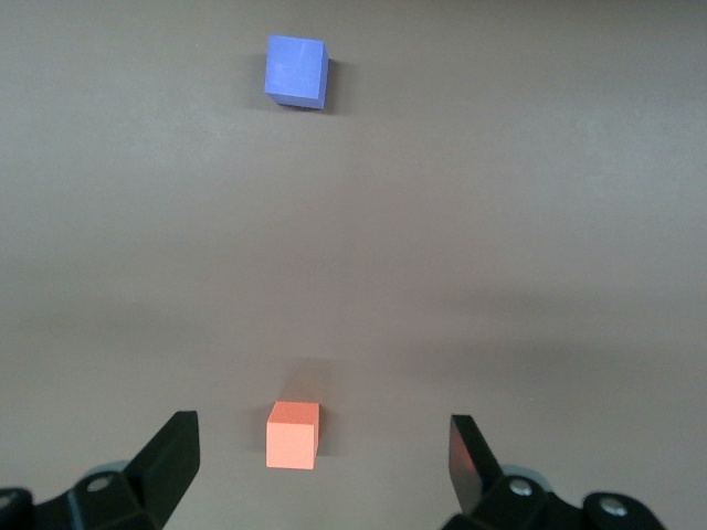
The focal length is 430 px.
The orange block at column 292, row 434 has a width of 6.6 cm.
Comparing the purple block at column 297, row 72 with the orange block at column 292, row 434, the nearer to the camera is the purple block.
